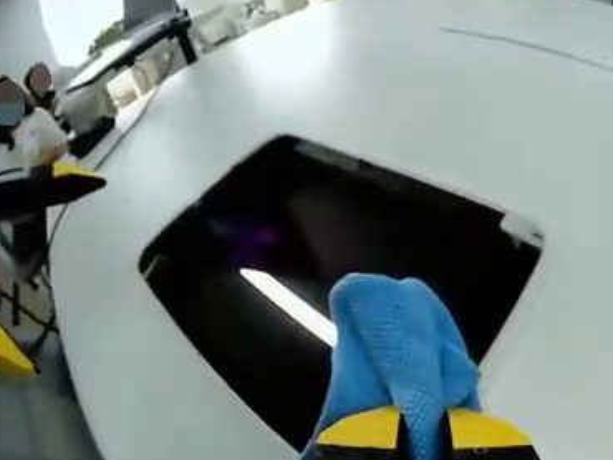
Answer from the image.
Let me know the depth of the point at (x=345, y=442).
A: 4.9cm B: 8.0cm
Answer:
B
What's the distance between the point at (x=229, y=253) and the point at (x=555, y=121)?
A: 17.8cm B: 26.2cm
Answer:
B
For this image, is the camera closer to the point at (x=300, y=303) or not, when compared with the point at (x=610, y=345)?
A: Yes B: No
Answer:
B
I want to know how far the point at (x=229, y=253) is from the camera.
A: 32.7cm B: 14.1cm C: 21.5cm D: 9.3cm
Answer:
C
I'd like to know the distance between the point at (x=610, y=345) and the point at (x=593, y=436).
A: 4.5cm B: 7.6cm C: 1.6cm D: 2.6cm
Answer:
A
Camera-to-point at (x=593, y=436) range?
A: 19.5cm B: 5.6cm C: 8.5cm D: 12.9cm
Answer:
C
